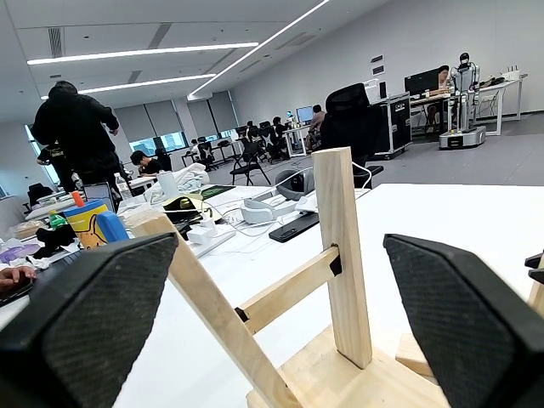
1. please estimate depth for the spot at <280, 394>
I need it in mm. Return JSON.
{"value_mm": 208}
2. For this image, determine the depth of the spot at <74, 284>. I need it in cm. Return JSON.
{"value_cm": 5}
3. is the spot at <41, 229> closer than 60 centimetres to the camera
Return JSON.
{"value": false}
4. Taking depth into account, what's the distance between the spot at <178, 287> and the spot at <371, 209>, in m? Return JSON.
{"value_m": 0.60}
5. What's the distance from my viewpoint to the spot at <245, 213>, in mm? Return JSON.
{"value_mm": 803}
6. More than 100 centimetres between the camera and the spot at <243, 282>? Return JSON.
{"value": false}
